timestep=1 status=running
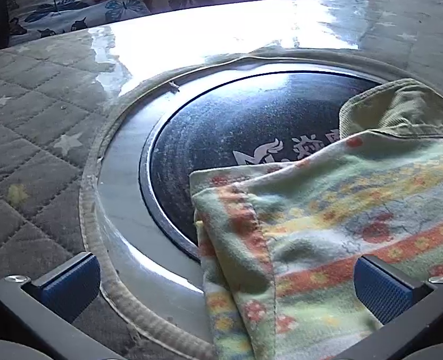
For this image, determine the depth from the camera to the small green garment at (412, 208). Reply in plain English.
Looks like 187 mm.
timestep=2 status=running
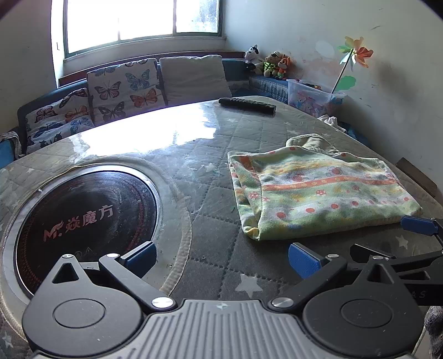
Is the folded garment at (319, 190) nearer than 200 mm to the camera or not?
no
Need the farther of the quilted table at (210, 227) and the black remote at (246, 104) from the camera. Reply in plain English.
The black remote is the farther one.
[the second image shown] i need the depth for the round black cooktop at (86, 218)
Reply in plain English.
I'd estimate 216 mm.
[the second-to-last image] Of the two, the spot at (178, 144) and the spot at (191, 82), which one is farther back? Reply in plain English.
I'd go with the spot at (191, 82).
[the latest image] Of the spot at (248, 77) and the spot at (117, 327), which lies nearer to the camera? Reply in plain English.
That would be the spot at (117, 327).
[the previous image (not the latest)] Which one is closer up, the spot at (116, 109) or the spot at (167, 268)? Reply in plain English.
The spot at (167, 268) is closer.
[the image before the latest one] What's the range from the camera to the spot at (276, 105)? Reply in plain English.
Maybe 306 mm.
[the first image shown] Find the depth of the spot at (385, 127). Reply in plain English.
Maybe 248 mm.
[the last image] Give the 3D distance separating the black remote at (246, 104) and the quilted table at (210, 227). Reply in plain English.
Straight line: 426 mm.
